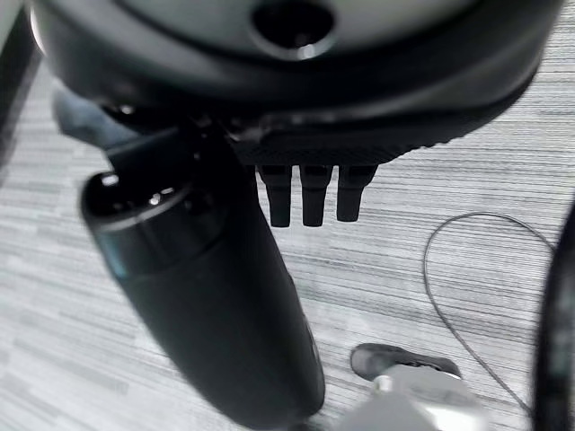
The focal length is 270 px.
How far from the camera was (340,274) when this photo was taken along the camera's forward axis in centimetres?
61.4

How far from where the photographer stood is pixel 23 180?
110.6cm

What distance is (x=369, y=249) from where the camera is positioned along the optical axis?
603 millimetres

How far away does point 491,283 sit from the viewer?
526 millimetres

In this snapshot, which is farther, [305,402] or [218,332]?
[305,402]

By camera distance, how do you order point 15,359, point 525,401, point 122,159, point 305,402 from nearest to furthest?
point 122,159, point 305,402, point 525,401, point 15,359

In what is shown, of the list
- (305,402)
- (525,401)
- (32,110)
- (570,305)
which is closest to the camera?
(305,402)

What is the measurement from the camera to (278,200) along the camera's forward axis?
16.8 centimetres

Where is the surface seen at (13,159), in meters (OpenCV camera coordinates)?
(-1.181, -0.281, 1.157)

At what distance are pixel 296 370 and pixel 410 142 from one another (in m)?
0.079

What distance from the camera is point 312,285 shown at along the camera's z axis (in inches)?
25.02

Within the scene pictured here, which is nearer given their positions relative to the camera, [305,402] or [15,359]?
[305,402]

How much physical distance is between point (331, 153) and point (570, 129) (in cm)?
72.0

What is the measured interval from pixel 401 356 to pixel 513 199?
38.1 cm

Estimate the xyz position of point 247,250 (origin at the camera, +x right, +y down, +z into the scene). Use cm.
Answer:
(-1.0, 0.6, 6.9)

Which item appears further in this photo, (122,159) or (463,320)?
(463,320)

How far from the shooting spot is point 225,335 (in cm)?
7.0

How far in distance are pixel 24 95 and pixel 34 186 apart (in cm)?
47.8

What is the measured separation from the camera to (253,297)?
7.1 cm

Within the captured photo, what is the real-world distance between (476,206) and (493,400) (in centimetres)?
36.9

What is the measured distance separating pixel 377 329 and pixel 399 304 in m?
0.070

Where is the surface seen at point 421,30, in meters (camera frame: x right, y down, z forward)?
(0.025, -0.036, 0.050)

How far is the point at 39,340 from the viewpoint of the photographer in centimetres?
93.1
